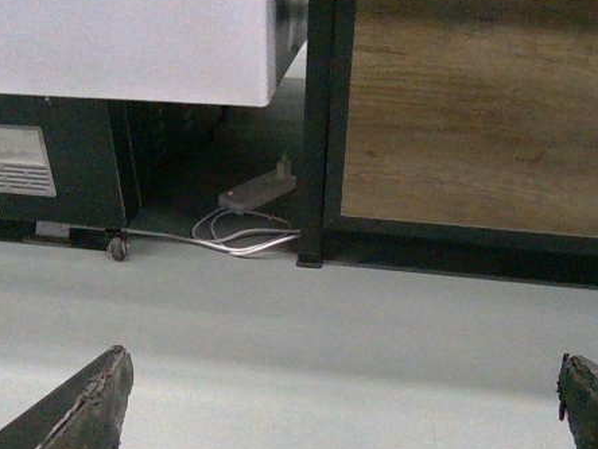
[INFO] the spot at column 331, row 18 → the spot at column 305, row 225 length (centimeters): 37
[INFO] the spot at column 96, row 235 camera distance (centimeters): 113
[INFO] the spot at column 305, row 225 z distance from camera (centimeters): 102
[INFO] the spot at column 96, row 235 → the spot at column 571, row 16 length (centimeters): 95
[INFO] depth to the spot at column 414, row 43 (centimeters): 83
